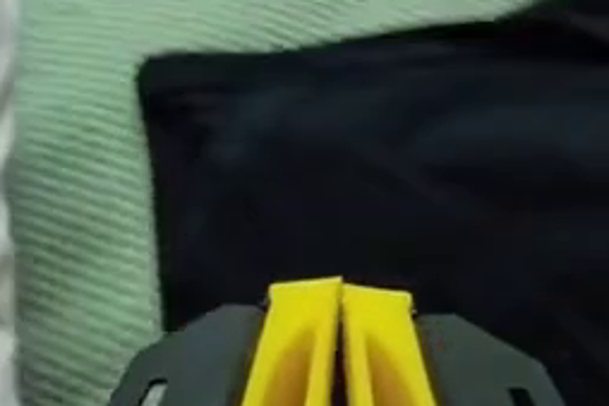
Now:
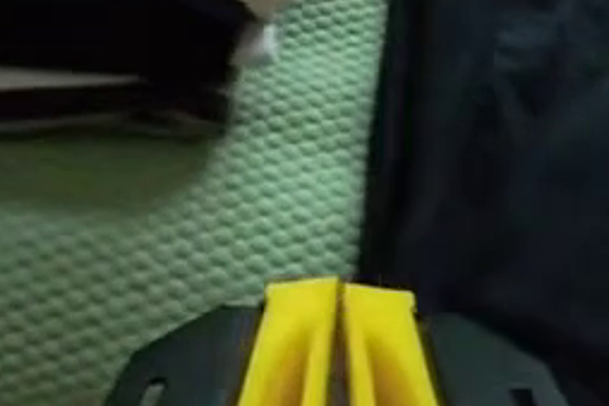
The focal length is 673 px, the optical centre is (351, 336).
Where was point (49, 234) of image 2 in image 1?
out of view
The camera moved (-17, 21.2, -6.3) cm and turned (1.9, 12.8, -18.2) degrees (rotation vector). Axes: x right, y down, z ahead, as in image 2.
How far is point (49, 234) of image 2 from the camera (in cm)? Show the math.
Same point in image 1: out of view, so can't triangulate
Estimated depth ≈ 24.4 cm
